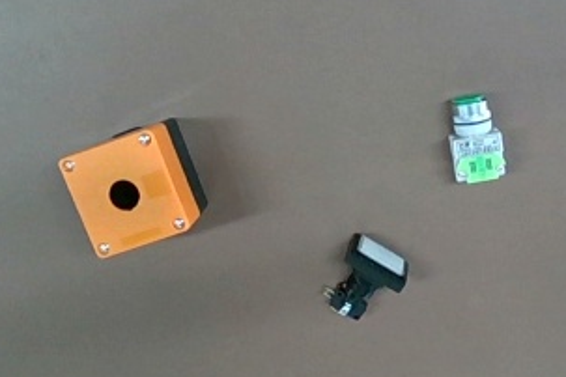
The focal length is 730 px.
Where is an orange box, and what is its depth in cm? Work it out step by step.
Pixel: (135, 189)
Endpoints: (79, 212), (193, 166)
Apparent size = sqrt((193 - 79)**2 + (212 - 166)**2) = 123 px
True size ~ 8.6 cm
Depth = focal length * true size / apparent size = 730 * 8.6 / 123 = 51.0 cm
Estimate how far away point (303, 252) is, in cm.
57.8
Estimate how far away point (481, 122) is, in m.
0.535
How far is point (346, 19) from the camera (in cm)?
54.7
